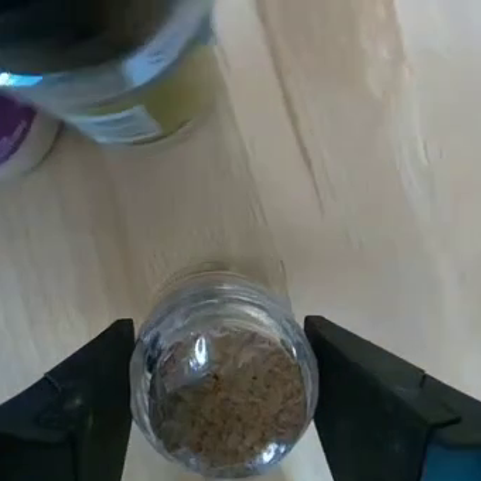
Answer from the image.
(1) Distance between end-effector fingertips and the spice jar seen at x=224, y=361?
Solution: 2.7 cm.
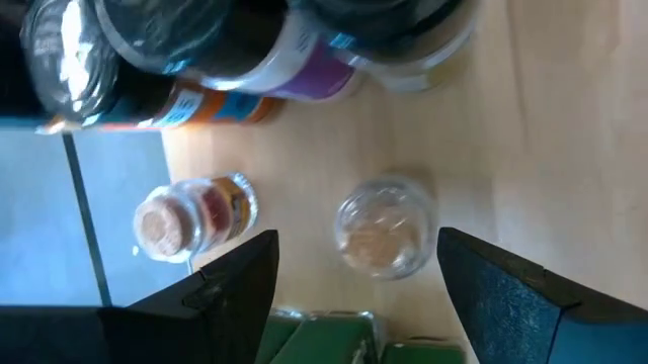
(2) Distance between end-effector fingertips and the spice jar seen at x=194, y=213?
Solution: 8.8 cm.
